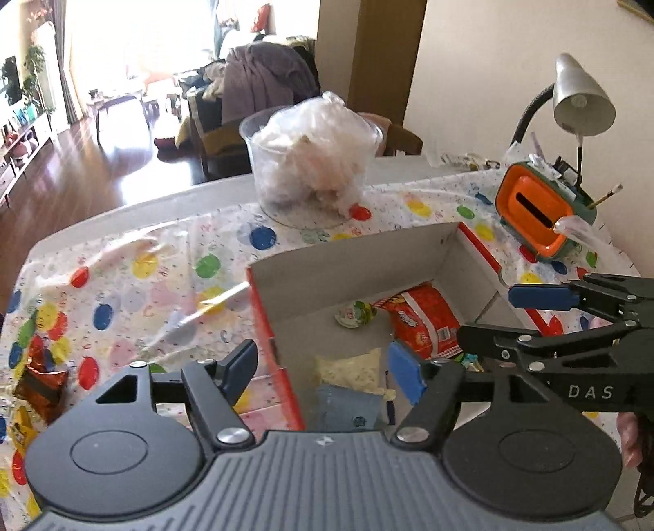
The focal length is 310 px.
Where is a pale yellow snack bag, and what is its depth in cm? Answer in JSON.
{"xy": [354, 370], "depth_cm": 28.5}
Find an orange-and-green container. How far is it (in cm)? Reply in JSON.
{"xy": [540, 208], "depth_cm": 46.7}
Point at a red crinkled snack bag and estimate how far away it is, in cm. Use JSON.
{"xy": [425, 323], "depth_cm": 33.0}
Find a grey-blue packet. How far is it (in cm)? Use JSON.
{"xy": [348, 409], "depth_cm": 26.5}
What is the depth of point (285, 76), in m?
1.551
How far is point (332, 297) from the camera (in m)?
0.388
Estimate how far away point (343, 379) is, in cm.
27.8
